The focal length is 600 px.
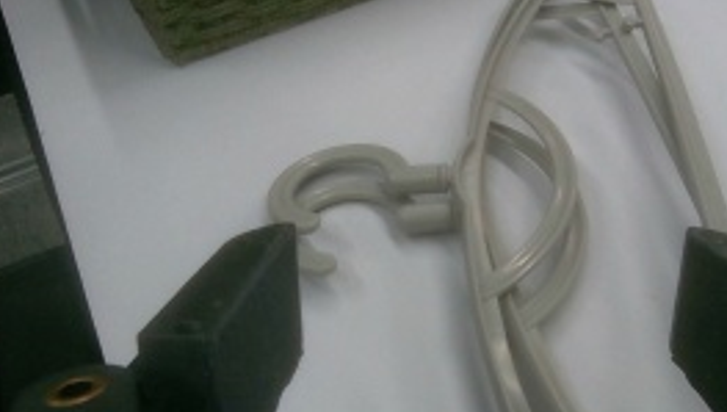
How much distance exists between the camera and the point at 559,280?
0.759 ft

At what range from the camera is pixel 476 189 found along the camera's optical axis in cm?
25.7

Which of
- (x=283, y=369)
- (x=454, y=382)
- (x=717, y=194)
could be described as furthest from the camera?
(x=717, y=194)

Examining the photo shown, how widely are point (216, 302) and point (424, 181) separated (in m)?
0.189

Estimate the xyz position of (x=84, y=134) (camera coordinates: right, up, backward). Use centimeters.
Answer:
(-14.6, 3.8, -33.8)

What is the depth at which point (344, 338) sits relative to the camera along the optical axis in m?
0.235

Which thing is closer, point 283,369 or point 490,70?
point 283,369

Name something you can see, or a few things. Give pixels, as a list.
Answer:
- grey hangers (540, 253)

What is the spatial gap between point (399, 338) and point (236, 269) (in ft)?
0.508

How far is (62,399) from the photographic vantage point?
0.226 feet

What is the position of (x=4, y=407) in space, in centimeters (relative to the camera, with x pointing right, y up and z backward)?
(-17.0, -9.7, -30.5)

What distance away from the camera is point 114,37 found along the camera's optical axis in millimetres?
398

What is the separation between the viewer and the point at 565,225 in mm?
240

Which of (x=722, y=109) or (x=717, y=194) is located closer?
(x=717, y=194)

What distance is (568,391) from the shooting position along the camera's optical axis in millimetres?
205

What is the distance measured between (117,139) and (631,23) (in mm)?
280

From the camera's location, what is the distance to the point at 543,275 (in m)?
0.240

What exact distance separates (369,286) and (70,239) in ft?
0.464
